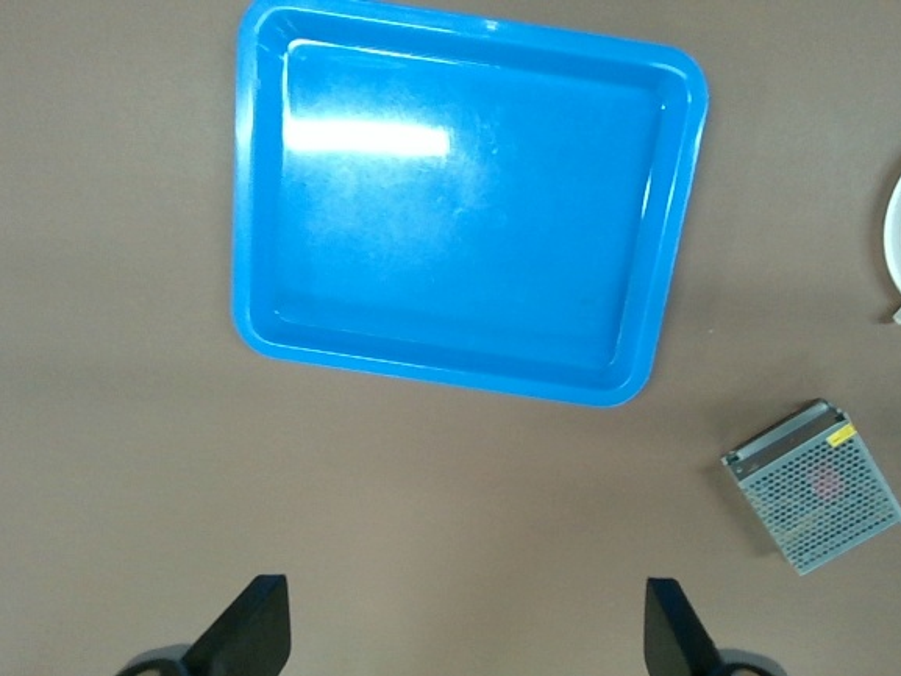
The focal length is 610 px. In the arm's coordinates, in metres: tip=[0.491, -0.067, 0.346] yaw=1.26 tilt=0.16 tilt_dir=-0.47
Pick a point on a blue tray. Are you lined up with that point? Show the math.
Blue tray: at (462, 186)
Where the gripper would land: (502, 351)
Offset right in the image ~ -0.028 m
Offset up in the image ~ 0.132 m
Image right, in the arm's axes = (cos(yaw), sin(yaw)) = (cos(1.26), sin(1.26)) = (0.306, 0.952)
Image up, in the arm's axes = (-sin(yaw), cos(yaw)) = (-0.952, 0.306)
Move = offset right * image right + offset up * image up = -0.028 * (0.306, 0.952) + 0.132 * (-0.952, 0.306) = (-0.134, 0.014) m
Goal = tip + move = (0.491, -0.067) + (-0.134, 0.014) = (0.357, -0.053) m
Distance to move = sqrt((-0.134)**2 + 0.014**2) = 0.135 m
Lined up (within 0.02 m)? 0.135 >= 0.02, so no
